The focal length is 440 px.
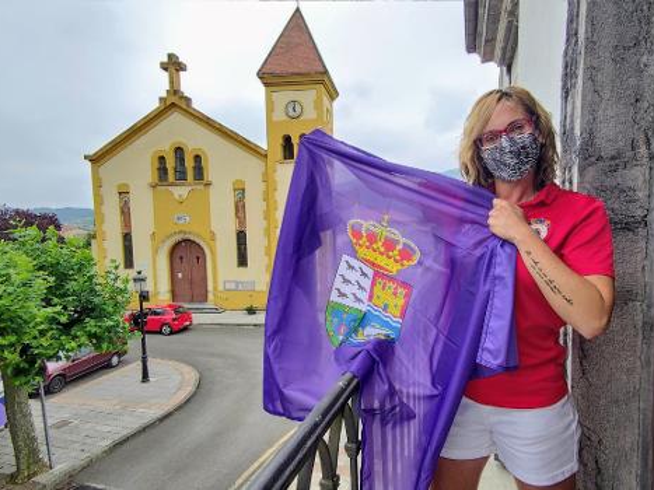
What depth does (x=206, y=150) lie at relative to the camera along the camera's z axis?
20.6 metres

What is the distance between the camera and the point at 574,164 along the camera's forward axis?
184 centimetres

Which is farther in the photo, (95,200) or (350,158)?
(95,200)

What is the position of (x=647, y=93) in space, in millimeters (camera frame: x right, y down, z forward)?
(1269, -601, 1649)

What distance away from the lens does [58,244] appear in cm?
960

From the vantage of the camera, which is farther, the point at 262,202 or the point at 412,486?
the point at 262,202

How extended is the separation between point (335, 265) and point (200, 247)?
20.2m

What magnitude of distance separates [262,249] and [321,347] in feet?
61.3

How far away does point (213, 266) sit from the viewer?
20.9 metres

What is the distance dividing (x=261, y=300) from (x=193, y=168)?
22.4 ft

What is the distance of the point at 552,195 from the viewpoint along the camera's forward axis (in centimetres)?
140

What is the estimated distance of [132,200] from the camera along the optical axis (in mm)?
21383

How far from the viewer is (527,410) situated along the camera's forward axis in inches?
54.0

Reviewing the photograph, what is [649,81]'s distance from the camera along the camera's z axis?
5.41 ft

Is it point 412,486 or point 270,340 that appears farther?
point 270,340

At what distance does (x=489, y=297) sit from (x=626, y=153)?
890 mm

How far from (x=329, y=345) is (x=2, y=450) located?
1183cm

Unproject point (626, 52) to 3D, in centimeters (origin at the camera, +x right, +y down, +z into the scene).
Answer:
(120, -77, 167)

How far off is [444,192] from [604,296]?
624mm

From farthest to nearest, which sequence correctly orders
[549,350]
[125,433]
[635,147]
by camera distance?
[125,433] > [635,147] > [549,350]

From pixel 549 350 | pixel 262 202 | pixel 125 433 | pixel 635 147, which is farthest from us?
pixel 262 202

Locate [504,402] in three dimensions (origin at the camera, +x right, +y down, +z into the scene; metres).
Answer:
(0.59, 0.52, 1.40)

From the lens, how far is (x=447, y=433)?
4.73 ft
